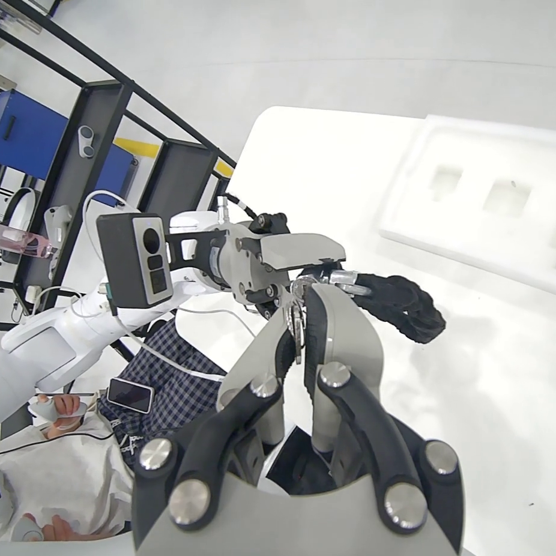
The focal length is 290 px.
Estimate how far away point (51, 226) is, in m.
0.82
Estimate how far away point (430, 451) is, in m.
0.07
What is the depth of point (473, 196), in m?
0.41
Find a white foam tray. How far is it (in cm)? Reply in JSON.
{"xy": [529, 205], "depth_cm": 38.0}
